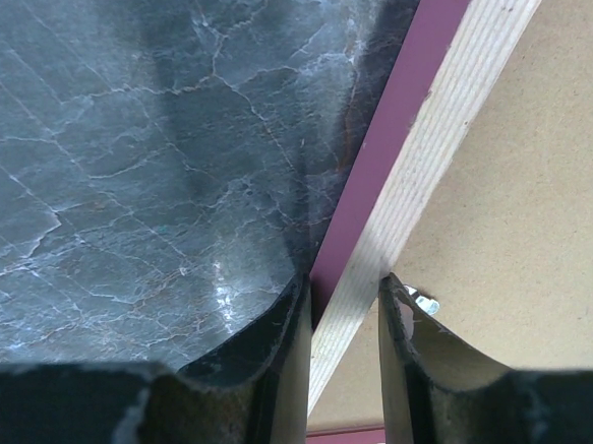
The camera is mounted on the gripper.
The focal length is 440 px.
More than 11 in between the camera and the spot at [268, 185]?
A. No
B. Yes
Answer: A
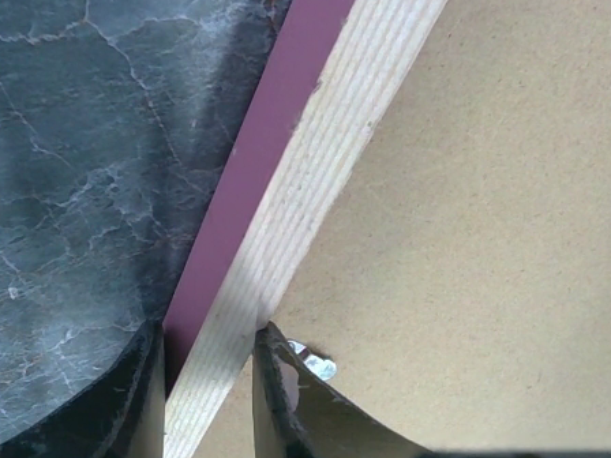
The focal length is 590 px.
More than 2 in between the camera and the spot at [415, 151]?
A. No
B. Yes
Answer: B
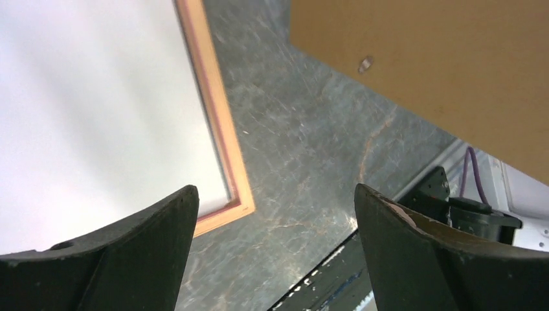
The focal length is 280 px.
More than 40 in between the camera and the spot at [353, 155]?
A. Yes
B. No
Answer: B
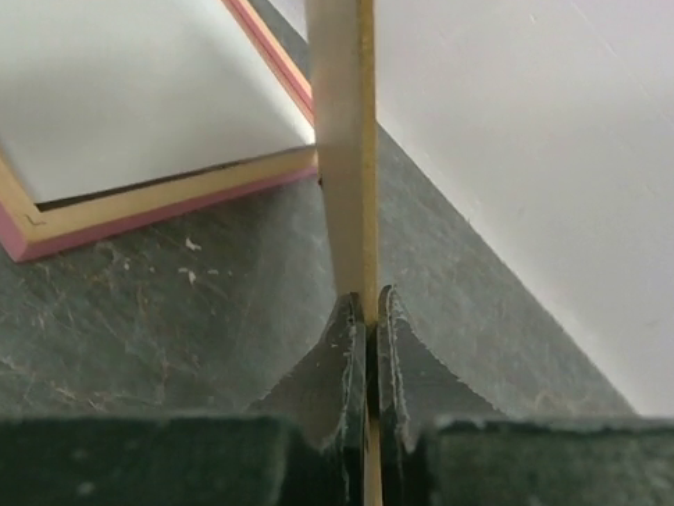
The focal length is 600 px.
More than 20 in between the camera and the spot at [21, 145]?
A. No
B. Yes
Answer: A
